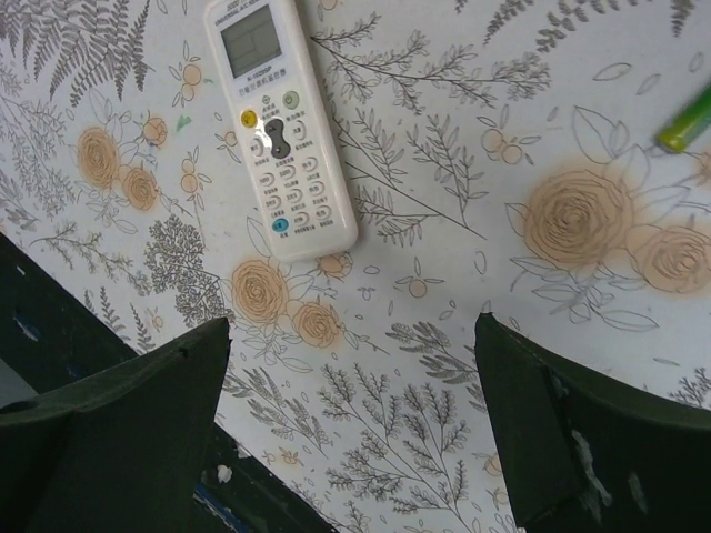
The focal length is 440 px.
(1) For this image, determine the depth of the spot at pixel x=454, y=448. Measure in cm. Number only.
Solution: 23.0
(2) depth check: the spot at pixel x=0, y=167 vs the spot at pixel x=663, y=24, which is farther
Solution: spot at pixel x=0, y=167
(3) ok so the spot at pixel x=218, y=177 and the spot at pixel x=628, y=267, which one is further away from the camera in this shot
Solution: spot at pixel x=218, y=177
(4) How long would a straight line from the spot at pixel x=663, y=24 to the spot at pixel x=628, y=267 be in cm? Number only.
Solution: 9.0
